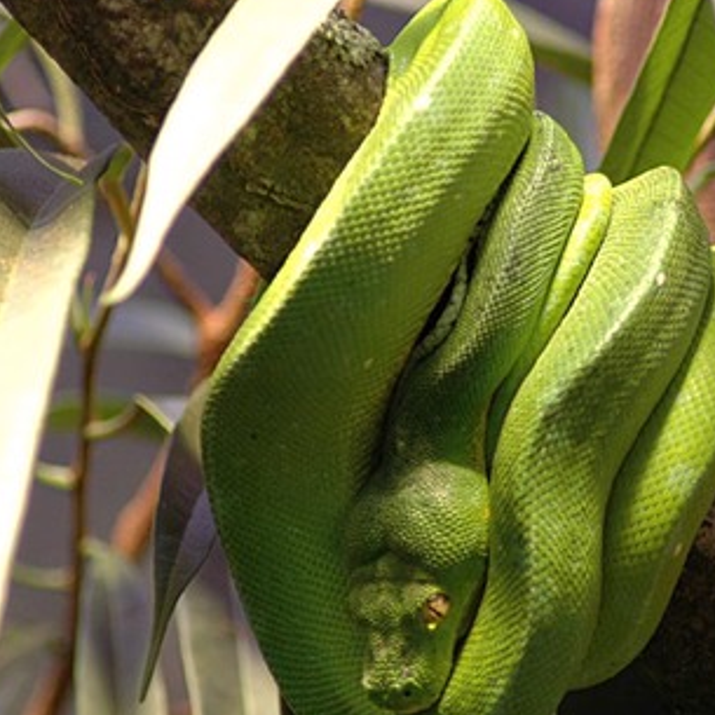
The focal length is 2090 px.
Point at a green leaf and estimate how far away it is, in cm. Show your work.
Position in the image: (179, 523)
Opposite edges: (151, 678), (198, 387)
Size in pixels = sqrt((198 - 151)^2 + (678 - 387)^2) = 295 px
Real size: about 7.3 cm
Distance = focal length * real size / size in pixels = 2090 * 7.3 / 295 = 51.7 cm
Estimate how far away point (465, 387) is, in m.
0.494
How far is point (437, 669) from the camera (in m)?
0.491
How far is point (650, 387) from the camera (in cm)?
49.4
